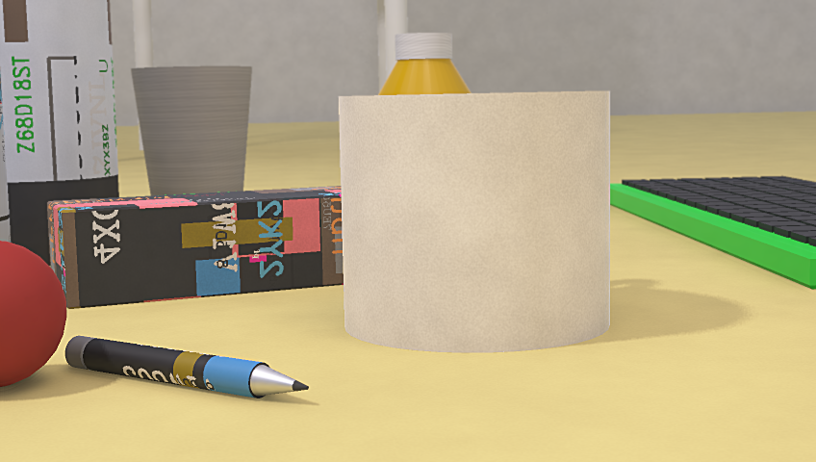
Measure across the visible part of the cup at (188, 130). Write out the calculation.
Actual span ≈ 5.9 cm
Edges: (140, 130), (246, 130)
Span in pixels = 246 - 140 = 106 px
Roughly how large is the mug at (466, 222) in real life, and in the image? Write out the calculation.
Actual span ≈ 8.5 cm
Edges: (342, 225), (609, 220)
Span in pixels = √((609 - 342)² + (225 - 220)²) = 267 px
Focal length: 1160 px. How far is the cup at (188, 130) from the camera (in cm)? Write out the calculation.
Depth = focal length · actual span / span in pixels = 1160 · 5.9 / 106 = 64.6 cm
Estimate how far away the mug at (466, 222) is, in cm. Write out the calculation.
Depth = focal length · actual span / span in pixels = 1160 · 8.5 / 267 = 36.9 cm
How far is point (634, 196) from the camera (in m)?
0.71
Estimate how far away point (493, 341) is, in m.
0.34
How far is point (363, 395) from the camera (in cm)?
29.9
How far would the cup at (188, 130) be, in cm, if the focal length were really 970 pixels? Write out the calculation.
Depth = focal length · actual span / span in pixels = 970 · 5.9 / 106 = 54.0 cm
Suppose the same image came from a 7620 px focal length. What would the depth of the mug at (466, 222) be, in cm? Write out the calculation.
Depth = focal length · actual span / span in pixels = 7620 · 8.5 / 267 = 242.6 cm
